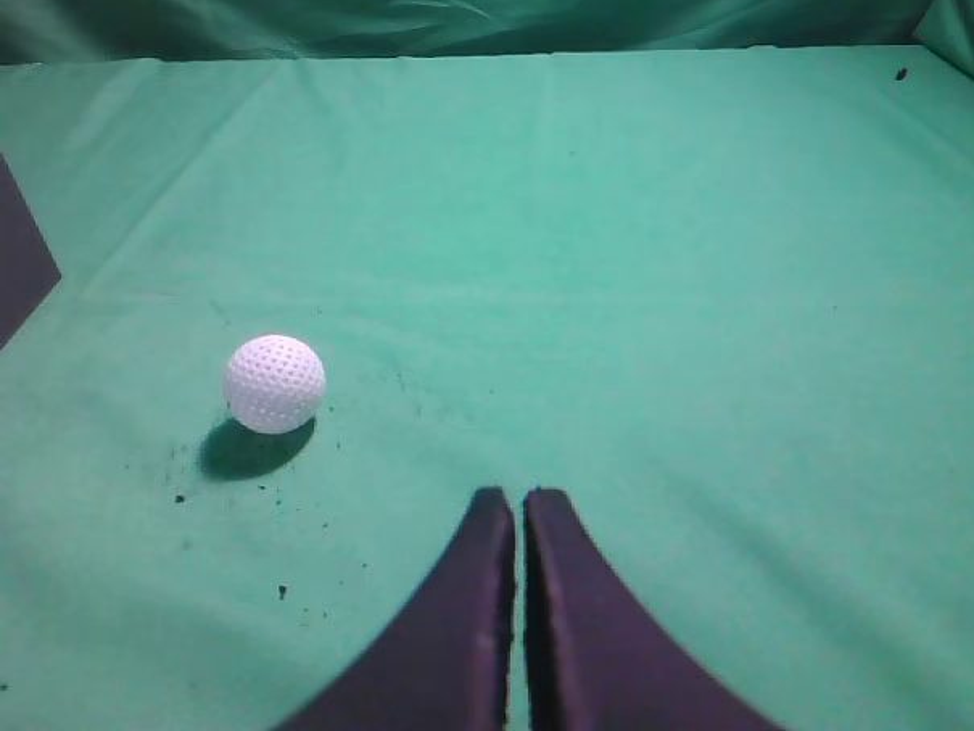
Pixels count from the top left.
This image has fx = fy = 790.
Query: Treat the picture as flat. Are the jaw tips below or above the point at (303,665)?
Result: above
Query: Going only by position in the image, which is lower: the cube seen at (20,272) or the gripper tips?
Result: the gripper tips
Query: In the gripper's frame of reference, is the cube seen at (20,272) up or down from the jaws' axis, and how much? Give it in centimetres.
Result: down by 7.1 cm
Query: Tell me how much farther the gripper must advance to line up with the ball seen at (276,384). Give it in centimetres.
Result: 16.5 cm
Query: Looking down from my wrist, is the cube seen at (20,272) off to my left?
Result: yes
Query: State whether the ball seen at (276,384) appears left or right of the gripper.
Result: left
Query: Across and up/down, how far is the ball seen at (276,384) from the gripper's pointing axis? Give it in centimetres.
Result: left by 8.6 cm, down by 7.5 cm
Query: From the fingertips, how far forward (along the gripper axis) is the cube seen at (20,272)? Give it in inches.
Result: 10.9 in
